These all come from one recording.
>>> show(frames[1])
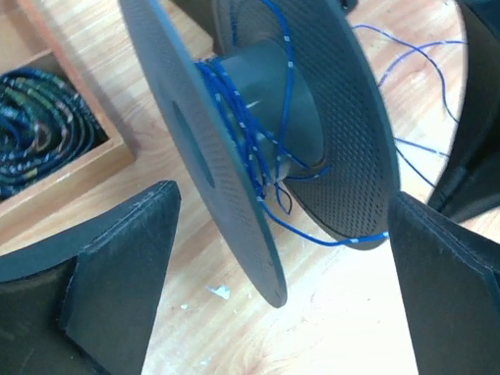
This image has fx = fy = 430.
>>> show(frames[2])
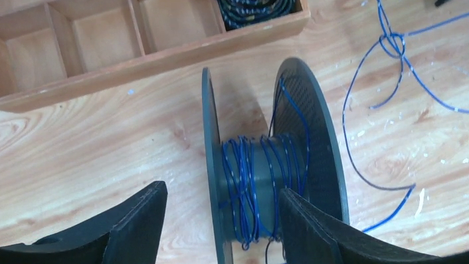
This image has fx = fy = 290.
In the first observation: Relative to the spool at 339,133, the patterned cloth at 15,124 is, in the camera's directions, 0.198 metres to the left, 0.008 metres up and 0.055 metres forward.
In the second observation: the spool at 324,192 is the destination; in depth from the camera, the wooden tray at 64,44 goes closer
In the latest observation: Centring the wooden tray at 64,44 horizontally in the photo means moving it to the right.
